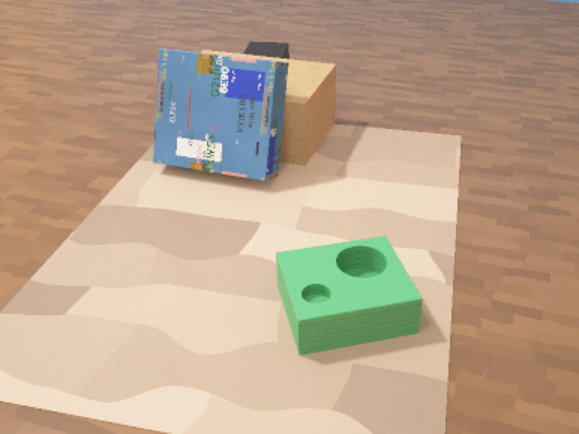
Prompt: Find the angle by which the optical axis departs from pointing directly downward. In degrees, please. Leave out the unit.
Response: 56

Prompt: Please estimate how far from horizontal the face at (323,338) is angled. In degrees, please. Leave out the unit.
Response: 90

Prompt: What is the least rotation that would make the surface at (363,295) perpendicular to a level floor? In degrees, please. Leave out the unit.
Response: 90

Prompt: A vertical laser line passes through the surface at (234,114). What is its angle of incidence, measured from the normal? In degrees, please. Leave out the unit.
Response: 69

